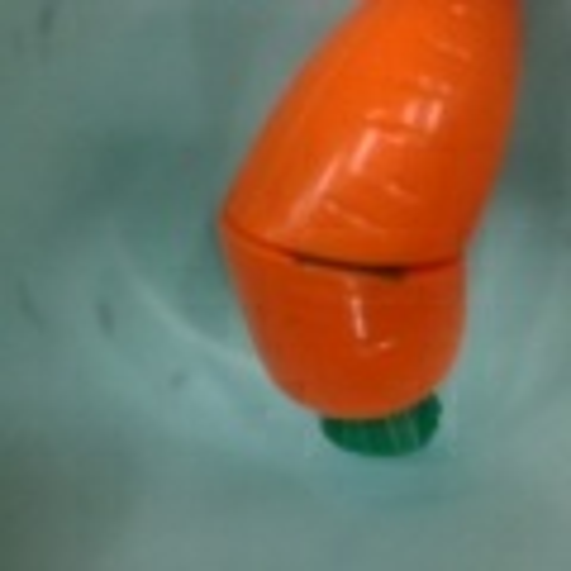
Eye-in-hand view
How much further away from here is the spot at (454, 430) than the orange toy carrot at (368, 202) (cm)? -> 4.2
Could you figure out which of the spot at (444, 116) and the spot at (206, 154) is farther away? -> spot at (206, 154)
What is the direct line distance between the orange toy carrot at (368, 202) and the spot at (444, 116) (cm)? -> 1.4
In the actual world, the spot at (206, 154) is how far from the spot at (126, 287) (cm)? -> 2.7
